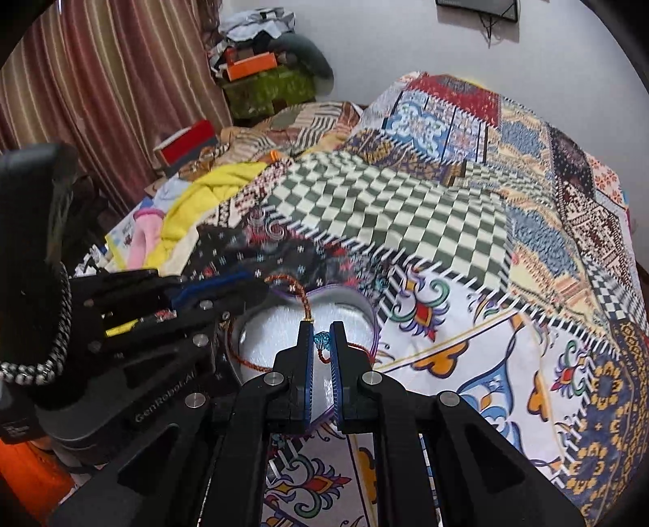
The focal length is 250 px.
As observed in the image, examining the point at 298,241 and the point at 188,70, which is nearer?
the point at 298,241

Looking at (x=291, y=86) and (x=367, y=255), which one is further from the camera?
(x=291, y=86)

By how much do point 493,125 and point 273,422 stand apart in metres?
0.651

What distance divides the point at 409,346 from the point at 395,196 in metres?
0.142

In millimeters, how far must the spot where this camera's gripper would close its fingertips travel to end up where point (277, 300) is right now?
53

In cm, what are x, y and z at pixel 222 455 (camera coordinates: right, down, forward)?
(-2.3, 4.6, 4.5)

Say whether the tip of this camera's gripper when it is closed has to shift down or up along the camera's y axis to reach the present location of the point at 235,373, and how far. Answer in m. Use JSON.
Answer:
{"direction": "down", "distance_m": 0.030}

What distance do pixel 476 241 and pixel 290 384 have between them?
18.1 cm

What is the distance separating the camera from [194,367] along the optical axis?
0.263 feet

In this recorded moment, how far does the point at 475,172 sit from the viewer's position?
0.331 metres

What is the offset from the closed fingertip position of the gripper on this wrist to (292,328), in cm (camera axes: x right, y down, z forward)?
(-1.7, 0.4, 3.5)

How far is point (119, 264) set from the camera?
587 mm

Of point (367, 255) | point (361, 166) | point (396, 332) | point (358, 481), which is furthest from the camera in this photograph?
point (361, 166)

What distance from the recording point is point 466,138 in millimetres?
399

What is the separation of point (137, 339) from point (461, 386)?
18.2 cm

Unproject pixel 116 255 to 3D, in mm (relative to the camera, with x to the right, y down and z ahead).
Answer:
(-641, -40, 615)

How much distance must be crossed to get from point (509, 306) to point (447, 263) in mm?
59

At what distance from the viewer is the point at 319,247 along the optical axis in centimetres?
22.7

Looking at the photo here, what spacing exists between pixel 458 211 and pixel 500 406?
0.168m

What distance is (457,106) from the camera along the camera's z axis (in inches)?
16.40

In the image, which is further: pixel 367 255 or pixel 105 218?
pixel 105 218

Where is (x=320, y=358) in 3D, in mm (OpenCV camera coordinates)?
(2, 53, 140)

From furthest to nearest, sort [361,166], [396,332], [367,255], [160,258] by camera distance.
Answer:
[160,258] > [361,166] > [367,255] > [396,332]

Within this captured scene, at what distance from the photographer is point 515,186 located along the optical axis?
0.919 feet

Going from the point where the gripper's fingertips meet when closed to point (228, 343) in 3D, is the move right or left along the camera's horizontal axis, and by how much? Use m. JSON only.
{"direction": "left", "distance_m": 0.060}

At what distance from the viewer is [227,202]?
0.976 feet

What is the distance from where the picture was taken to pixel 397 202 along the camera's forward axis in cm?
22.0
